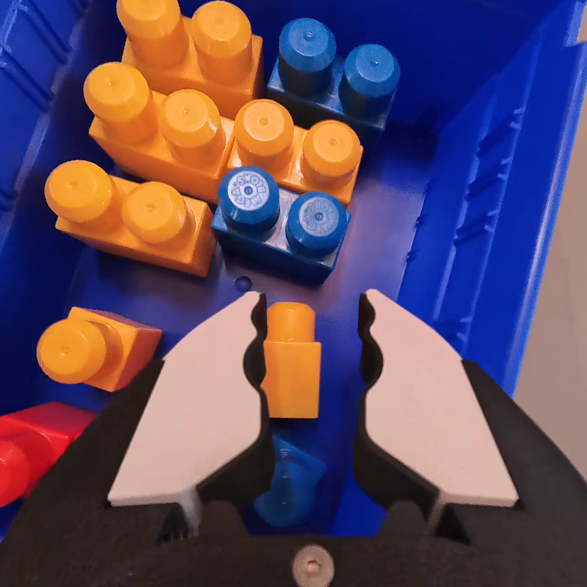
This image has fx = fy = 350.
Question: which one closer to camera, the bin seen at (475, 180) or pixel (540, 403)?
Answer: the bin seen at (475, 180)

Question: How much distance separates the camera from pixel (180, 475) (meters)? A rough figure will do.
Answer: 0.06 m

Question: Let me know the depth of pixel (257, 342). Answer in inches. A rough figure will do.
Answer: 4 in

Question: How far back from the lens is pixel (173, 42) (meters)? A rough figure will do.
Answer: 0.18 m

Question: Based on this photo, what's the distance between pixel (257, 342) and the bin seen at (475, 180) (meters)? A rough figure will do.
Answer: 0.13 m

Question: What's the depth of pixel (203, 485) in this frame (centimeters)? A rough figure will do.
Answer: 6 cm

